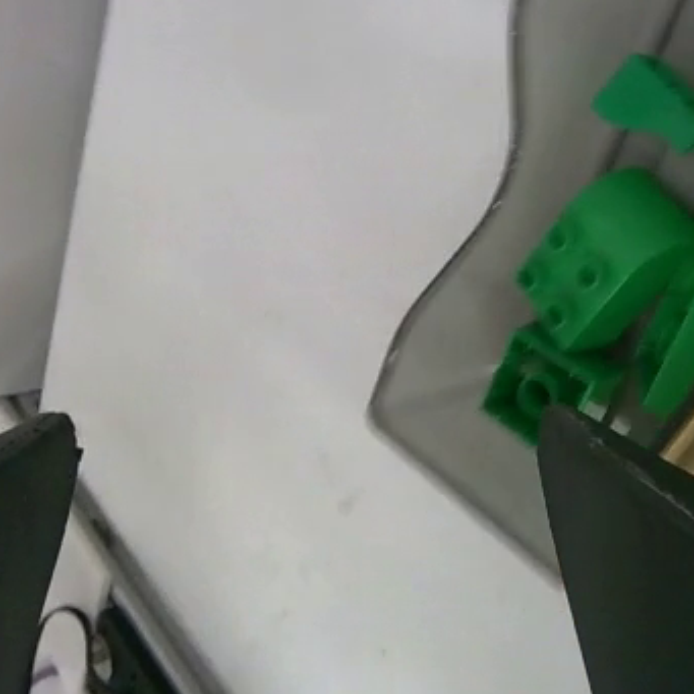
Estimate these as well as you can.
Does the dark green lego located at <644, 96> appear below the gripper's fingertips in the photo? no
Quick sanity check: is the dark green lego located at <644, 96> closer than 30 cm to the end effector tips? yes
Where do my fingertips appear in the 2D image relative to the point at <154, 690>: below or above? above
